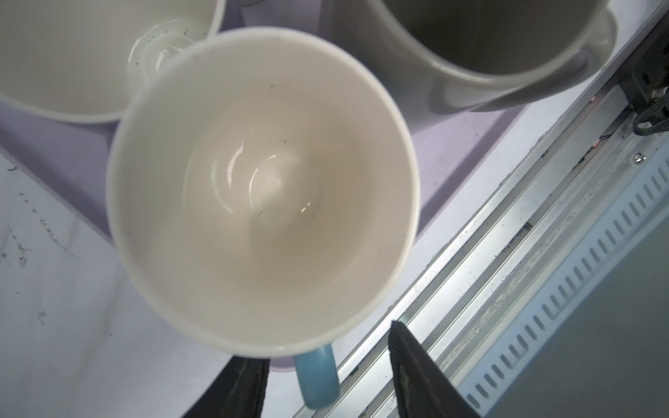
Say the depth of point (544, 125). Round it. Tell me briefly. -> It's 8 inches away.
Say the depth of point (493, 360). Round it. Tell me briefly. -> It's 8 inches away.
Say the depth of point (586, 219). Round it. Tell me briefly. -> It's 8 inches away.
